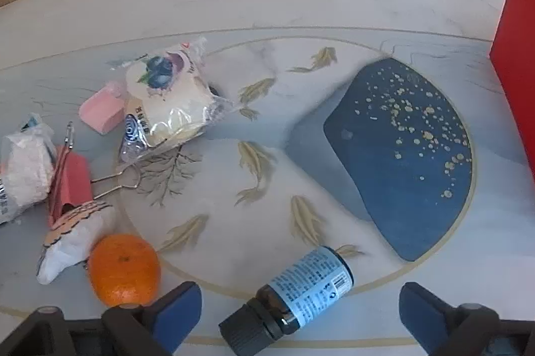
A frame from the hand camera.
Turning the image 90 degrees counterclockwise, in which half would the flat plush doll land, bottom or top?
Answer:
bottom
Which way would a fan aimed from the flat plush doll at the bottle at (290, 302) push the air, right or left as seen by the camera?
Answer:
right
